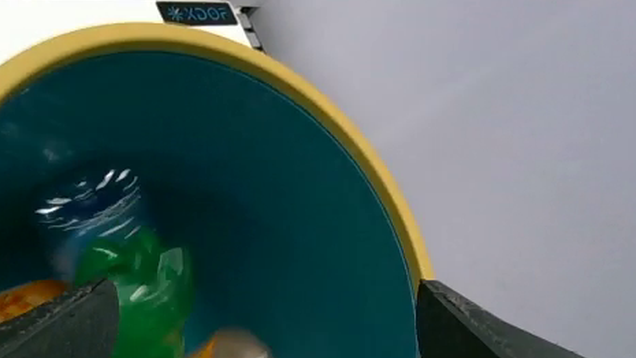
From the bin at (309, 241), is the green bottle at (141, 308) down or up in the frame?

down

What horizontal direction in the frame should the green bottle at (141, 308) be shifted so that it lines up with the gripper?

right

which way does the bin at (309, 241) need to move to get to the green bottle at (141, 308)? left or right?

left

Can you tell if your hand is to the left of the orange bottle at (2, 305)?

no

